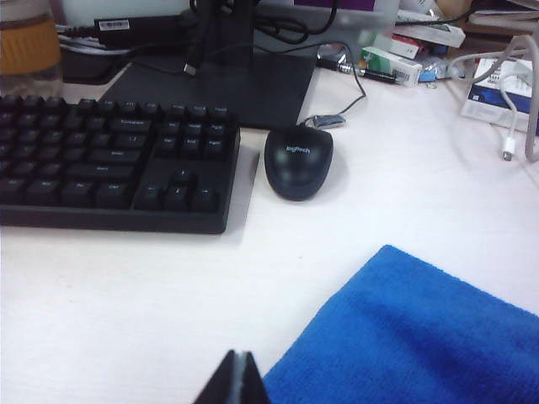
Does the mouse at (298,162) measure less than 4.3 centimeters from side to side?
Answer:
no
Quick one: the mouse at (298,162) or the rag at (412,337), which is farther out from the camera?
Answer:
mouse
